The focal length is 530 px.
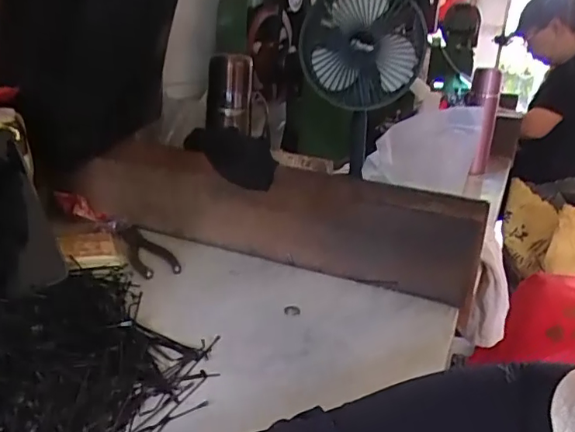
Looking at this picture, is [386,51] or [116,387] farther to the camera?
[386,51]

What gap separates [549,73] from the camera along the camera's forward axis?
229.6 centimetres

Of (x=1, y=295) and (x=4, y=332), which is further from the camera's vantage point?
(x=1, y=295)

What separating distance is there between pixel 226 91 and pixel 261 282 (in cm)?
34.2

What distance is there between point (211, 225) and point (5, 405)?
36.6 centimetres

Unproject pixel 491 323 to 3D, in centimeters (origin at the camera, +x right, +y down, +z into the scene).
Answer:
(28.4, 15.0, 73.9)

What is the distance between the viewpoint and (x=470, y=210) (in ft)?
1.902

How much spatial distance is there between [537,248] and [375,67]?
109.4cm

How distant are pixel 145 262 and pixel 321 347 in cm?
23.4

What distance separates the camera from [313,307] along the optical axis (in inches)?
21.72

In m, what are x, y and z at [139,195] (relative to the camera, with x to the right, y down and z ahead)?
(-0.200, -0.028, 0.717)

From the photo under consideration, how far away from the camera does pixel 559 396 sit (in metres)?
0.286

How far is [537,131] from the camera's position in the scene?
2059 mm

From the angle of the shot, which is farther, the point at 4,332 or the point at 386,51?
the point at 386,51

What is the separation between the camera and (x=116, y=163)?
27.89 inches

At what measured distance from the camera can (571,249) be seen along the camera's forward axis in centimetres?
146.5

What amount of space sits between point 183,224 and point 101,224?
0.351ft

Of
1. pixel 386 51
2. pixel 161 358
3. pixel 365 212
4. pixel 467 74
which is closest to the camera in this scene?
pixel 161 358

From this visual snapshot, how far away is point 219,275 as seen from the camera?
59.2 cm

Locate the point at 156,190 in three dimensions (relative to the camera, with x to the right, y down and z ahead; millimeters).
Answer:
(-171, -33, 693)

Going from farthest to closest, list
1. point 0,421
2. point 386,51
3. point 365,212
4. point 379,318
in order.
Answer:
1. point 386,51
2. point 365,212
3. point 379,318
4. point 0,421

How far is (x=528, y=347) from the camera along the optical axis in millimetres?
846

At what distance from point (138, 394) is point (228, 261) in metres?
0.261
